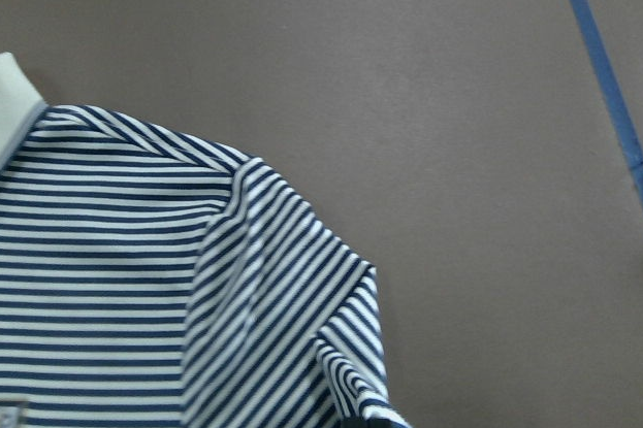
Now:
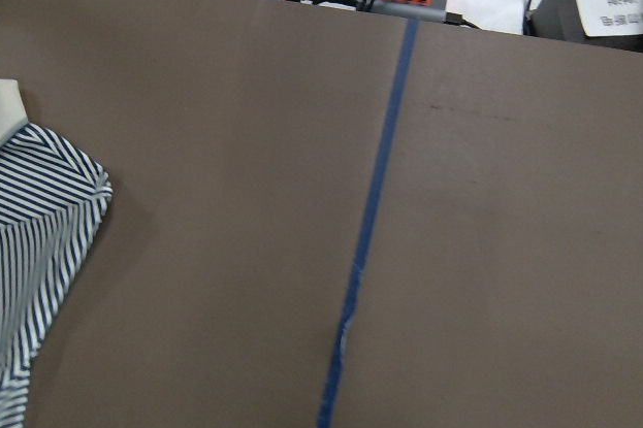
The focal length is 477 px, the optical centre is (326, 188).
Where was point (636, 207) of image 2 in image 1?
out of view
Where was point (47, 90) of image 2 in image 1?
[64, 59]
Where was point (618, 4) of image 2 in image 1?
out of view
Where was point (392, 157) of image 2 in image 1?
[597, 6]
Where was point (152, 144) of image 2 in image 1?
[257, 85]
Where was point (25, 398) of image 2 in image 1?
out of view
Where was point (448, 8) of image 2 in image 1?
out of view
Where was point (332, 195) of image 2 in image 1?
[548, 73]
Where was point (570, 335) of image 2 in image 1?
out of view
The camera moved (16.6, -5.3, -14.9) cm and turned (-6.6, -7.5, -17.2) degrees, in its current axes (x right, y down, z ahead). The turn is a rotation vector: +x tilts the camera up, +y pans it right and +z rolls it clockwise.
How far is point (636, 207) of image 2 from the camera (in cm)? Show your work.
Match in image 1: out of view, so can't triangulate
Estimated depth ≈ 37.1 cm
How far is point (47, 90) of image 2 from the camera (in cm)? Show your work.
Match in image 1: (64, 59)
Lens distortion: small
Without the rotation = (64, 59) rotated by (6.6, 7.5, 17.2) degrees = (186, -56)
Parallax in y = -56 - 90 = -146 px
Pixels from centre = -56 - 188 = -244 px
Depth = (focal length × move down - pixels from centre × move ahead) / parallax = (477 × (-5.3) - (-244) × (-14.9)) / (-146) = (-2528.1 - 3635.6) / (-146) = -6163.7 / (-146) = 42.2 cm
